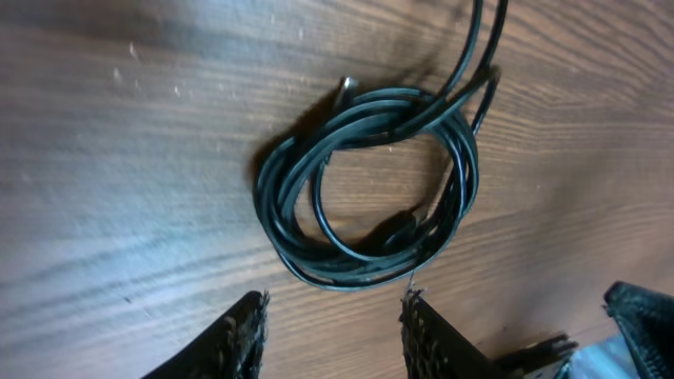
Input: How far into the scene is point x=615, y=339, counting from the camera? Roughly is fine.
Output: 57 centimeters
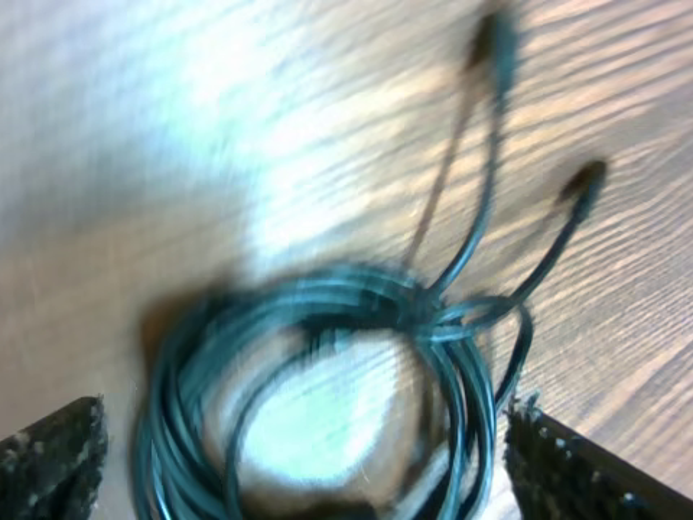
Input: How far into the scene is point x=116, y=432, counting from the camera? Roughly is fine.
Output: 15 centimeters
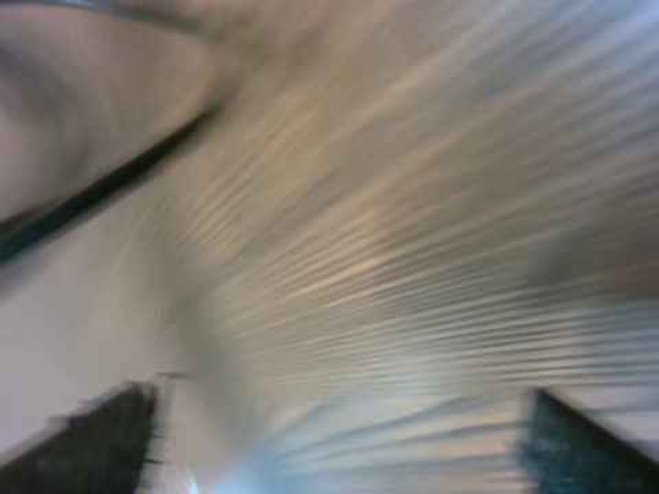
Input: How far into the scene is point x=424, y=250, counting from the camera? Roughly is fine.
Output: 13 centimeters
